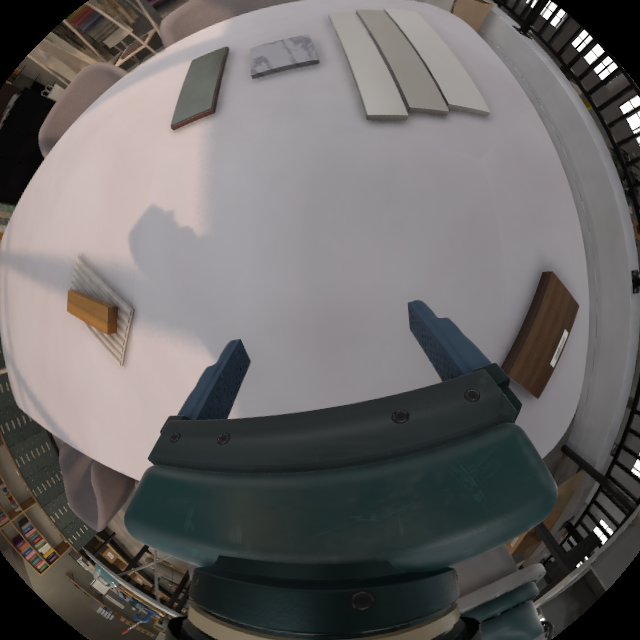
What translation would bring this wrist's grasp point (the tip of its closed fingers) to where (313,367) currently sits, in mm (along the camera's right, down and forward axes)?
(-10, 40, 91)

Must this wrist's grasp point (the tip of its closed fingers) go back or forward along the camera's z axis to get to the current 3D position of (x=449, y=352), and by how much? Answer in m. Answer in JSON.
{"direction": "back", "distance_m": 0.063}

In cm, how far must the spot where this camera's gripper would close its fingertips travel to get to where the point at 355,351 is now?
9.3

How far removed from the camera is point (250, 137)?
222mm

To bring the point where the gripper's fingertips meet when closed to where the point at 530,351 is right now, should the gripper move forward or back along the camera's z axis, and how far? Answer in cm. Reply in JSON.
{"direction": "forward", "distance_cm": 4.4}

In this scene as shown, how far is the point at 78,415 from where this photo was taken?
0.319 meters

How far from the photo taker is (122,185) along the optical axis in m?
0.246

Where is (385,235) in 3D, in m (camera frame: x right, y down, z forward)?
(0.065, -0.084, 0.221)

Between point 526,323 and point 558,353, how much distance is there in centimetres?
7.2

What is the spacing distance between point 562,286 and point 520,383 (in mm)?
134

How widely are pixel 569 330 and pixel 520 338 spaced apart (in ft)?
0.306

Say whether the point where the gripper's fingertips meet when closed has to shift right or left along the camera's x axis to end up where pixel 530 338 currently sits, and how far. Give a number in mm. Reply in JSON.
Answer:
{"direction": "right", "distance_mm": 236}

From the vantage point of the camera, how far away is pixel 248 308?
244 mm

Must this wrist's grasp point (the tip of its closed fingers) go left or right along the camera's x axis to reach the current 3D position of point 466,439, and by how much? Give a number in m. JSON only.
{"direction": "right", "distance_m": 0.031}

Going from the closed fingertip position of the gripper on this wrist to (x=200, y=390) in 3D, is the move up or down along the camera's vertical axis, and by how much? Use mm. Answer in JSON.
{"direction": "down", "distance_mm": 27}

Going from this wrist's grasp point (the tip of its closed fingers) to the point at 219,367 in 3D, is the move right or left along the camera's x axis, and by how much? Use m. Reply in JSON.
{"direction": "left", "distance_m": 0.060}

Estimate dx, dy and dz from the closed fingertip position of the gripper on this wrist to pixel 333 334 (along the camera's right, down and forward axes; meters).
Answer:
(0.011, 0.005, 0.085)

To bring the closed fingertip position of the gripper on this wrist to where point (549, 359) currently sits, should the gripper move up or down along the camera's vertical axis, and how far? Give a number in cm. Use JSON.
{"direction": "down", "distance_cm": 4.0}

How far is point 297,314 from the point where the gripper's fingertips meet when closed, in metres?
0.091

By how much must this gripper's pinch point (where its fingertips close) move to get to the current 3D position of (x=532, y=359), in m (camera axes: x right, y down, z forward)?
(0.245, 0.037, 0.044)
